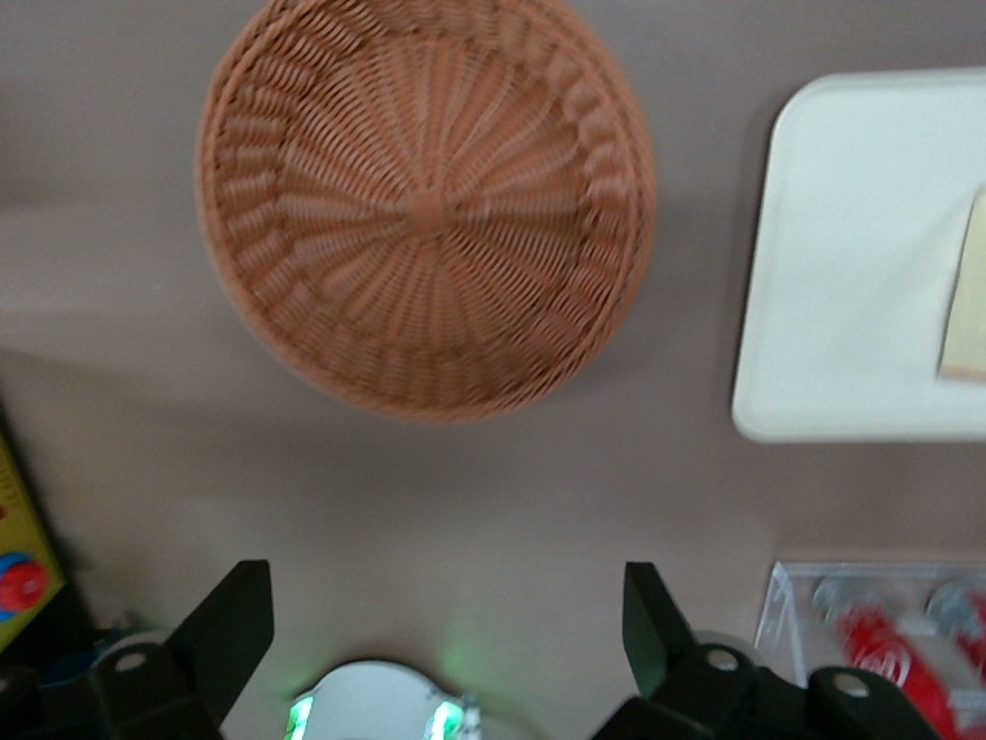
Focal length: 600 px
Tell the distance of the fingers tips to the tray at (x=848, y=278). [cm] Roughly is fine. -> 41 cm
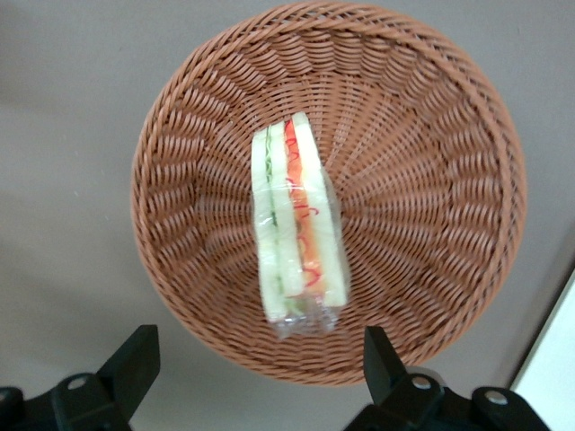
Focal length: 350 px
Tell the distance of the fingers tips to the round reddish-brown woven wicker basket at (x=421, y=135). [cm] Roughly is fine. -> 20 cm
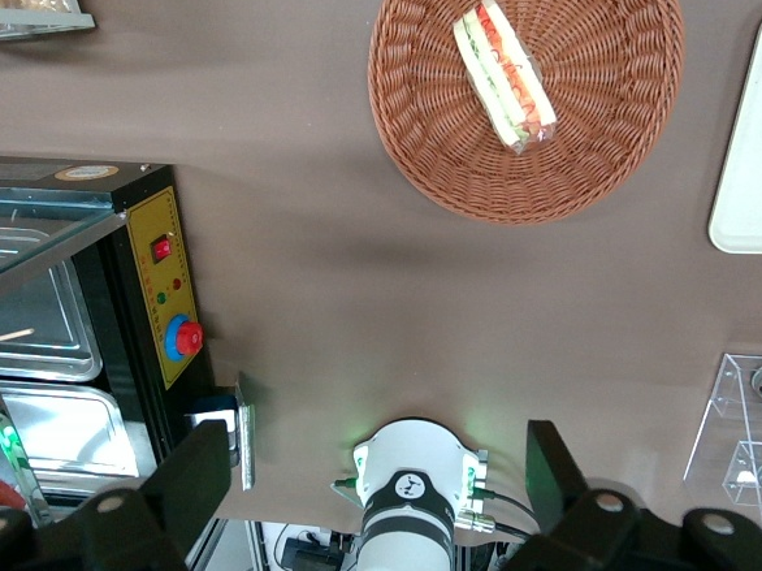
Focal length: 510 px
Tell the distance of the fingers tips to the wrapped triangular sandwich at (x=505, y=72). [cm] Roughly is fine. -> 37 cm
